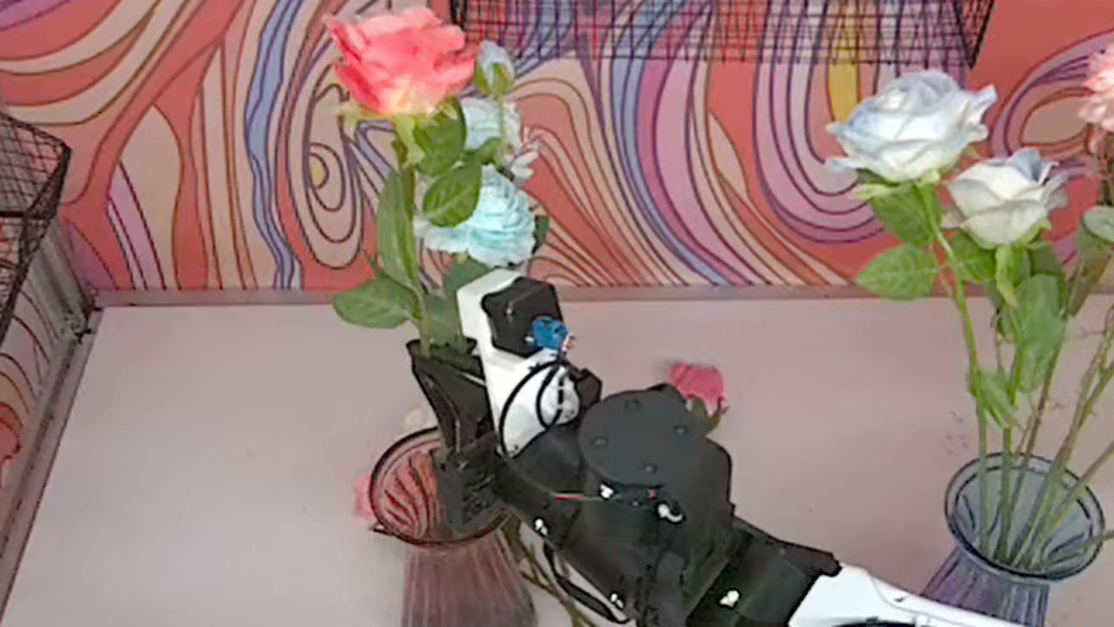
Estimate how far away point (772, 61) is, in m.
1.098
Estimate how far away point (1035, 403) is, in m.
0.810
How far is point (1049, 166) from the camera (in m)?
0.758
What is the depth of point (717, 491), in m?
0.584
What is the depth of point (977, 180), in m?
0.751
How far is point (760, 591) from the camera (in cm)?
62.0
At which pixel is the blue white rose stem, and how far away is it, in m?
(997, 209), 0.744 m
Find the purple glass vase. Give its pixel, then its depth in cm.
(1018, 521), 84.5 cm
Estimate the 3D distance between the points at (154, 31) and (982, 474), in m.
0.759
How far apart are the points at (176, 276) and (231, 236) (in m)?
0.081
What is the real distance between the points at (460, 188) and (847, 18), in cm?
49.9
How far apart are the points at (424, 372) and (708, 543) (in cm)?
21.1
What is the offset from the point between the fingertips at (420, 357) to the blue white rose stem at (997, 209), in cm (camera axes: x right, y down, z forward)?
34.0, -8.7, 0.3
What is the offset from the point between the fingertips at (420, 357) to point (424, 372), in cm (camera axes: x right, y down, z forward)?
0.4, 1.0, -1.4
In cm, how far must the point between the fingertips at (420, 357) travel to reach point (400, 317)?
4.6
